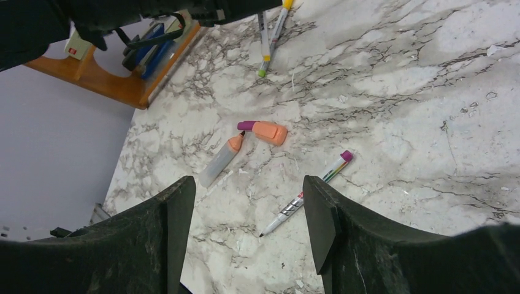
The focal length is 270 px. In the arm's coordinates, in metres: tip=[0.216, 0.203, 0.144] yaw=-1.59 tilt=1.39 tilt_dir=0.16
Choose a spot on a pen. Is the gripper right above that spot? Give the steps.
Pen: pixel (338, 165)
Going straight down, the gripper lands at: (354, 214)
Error right in the image ≈ -0.003 m
Error up in the image ≈ 0.045 m
Image right, in the arm's axes = (cos(yaw), sin(yaw)) = (cos(-1.59), sin(-1.59)) = (-0.019, -1.000)
Image up, in the arm's axes = (-sin(yaw), cos(yaw)) = (1.000, -0.019)
Move = error right × image right + error up × image up = -0.003 × (-0.019, -1.000) + 0.045 × (1.000, -0.019) = (0.045, 0.002) m
Goal = tip + move = (0.216, 0.203) + (0.045, 0.002) = (0.261, 0.205) m
Distance to move = √(0.045² + 0.002²) = 0.045 m
Lined up (within 0.02 m)? 0.045 ≥ 0.02, so no
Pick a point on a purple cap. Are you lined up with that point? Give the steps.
Purple cap: pixel (244, 125)
Going straight down, the gripper lands at: (354, 214)
Error right in the image ≈ -0.126 m
Error up in the image ≈ 0.134 m
Image right, in the arm's axes = (cos(yaw), sin(yaw)) = (cos(-1.59), sin(-1.59)) = (-0.019, -1.000)
Image up, in the arm's axes = (-sin(yaw), cos(yaw)) = (1.000, -0.019)
Move = error right × image right + error up × image up = -0.126 × (-0.019, -1.000) + 0.134 × (1.000, -0.019) = (0.136, 0.123) m
Goal = tip + move = (0.216, 0.203) + (0.136, 0.123) = (0.352, 0.326) m
Distance to move = √(0.136² + 0.123²) = 0.183 m
Lined up (within 0.02 m)? 0.183 ≥ 0.02, so no
